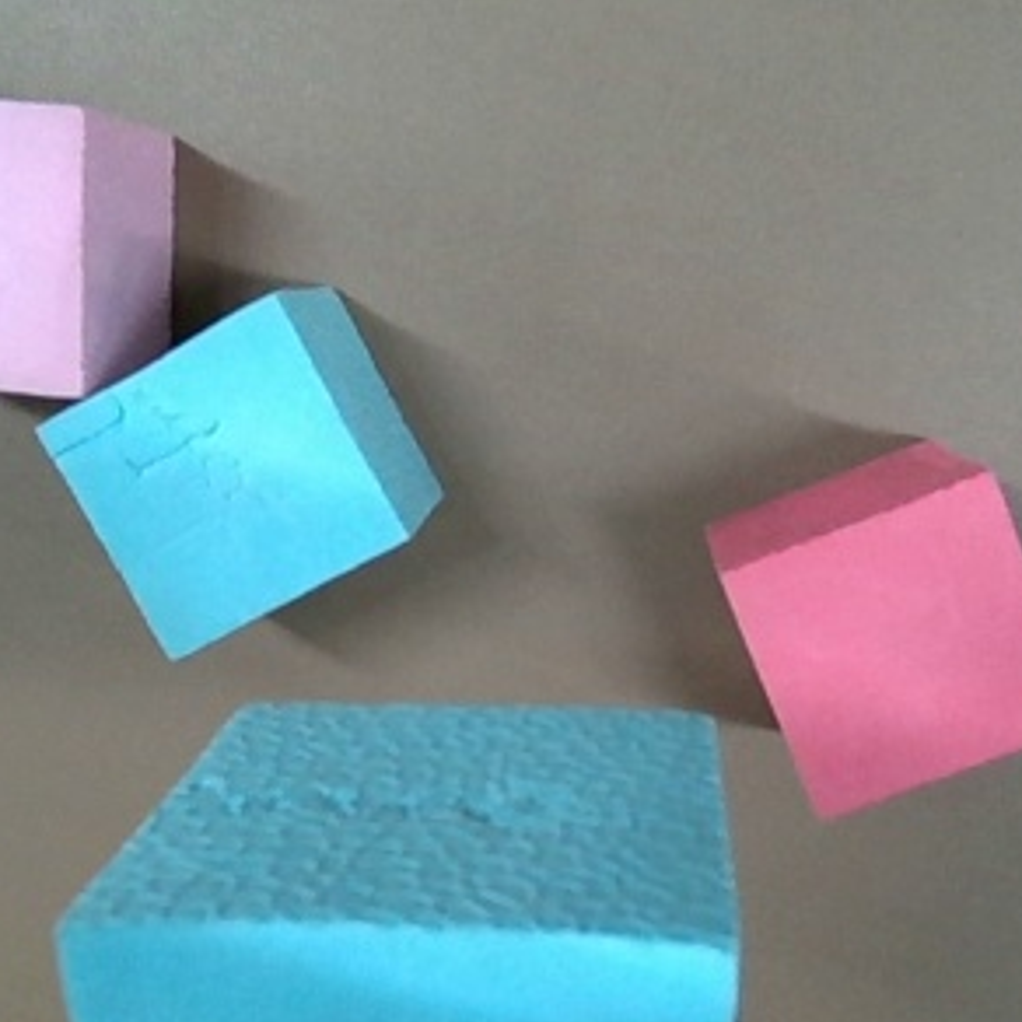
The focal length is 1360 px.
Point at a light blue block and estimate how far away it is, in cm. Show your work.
Location: (253, 467)
Endpoints: (180, 348), (307, 590)
Size in pixels = √((307 − 180)² + (590 − 348)²) = 273 px
Real size ≈ 5.7 cm
Distance from the camera = focal length × real size / size in pixels = 1360 × 5.7 / 273 = 28.4 cm
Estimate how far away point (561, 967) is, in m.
0.112
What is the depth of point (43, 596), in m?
0.360
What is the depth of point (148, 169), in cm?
31.6
